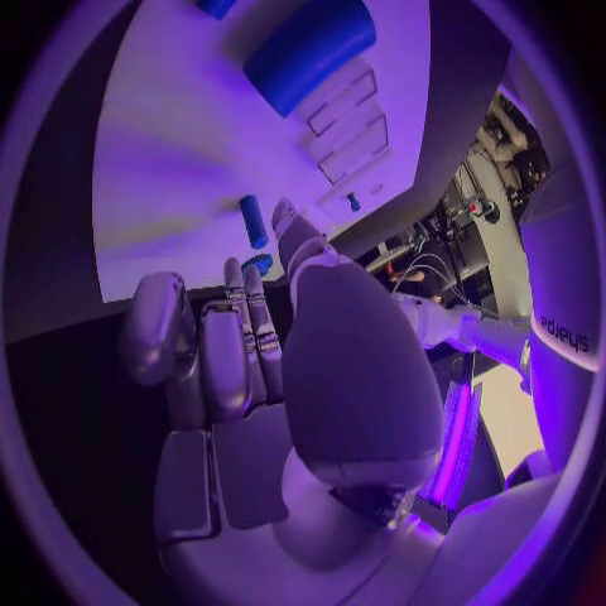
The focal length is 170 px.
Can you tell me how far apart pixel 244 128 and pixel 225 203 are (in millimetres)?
65

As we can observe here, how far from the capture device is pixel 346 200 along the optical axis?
22.4 centimetres

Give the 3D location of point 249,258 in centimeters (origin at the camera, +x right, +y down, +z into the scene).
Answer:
(-8.2, -6.0, 27.3)

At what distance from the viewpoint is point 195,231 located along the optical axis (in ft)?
0.494

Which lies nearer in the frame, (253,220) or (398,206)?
(253,220)

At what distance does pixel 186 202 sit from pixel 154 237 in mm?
47

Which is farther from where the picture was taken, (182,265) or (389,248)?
(389,248)

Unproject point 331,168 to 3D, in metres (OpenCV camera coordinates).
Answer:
(0.030, -0.099, 0.136)

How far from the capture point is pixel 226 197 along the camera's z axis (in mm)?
135

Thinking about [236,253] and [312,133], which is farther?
[236,253]

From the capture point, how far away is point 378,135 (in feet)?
0.364

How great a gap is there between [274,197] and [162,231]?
117mm

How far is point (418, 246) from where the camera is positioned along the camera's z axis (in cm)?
120.3

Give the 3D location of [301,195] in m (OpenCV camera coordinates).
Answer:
(0.003, -0.101, 0.183)

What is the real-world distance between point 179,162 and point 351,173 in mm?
175

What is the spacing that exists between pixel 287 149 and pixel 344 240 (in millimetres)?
318

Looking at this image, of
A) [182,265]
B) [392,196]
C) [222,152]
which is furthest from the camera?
[392,196]

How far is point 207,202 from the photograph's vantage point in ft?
0.418

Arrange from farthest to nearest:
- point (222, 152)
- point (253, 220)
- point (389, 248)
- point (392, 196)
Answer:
point (389, 248) > point (392, 196) > point (253, 220) > point (222, 152)

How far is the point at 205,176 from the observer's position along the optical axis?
10.5 cm

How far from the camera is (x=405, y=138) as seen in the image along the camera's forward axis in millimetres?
141

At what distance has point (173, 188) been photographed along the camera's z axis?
96mm

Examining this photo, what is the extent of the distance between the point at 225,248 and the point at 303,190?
117 mm
